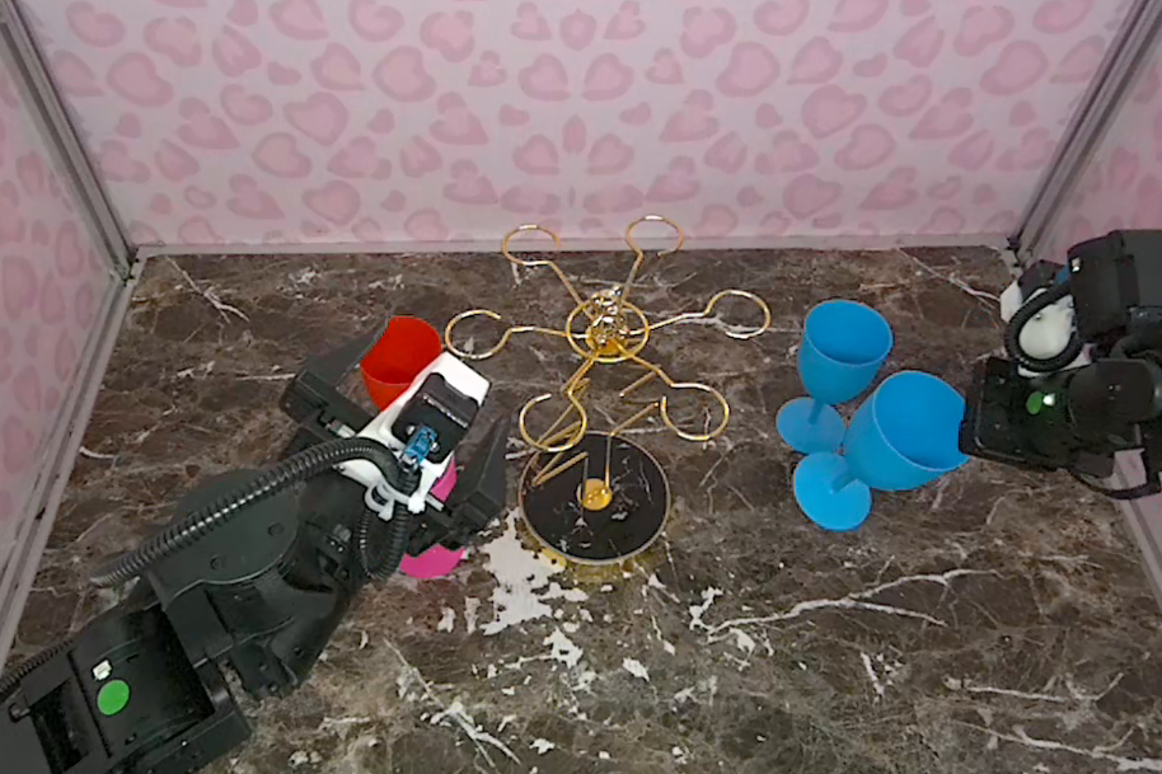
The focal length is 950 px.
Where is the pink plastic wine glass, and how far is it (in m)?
(436, 562), 0.951 m
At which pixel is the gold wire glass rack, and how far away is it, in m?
(589, 493), 0.967 m
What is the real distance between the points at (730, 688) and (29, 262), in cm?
87.8
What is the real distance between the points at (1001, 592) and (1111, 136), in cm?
54.6
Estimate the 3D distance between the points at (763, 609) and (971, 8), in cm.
67.3
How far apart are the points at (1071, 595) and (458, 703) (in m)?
0.601
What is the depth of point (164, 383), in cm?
110.6
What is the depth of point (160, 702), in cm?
43.7
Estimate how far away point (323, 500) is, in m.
0.505
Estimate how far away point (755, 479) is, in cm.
101.7
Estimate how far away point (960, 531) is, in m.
0.971
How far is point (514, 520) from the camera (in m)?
0.980
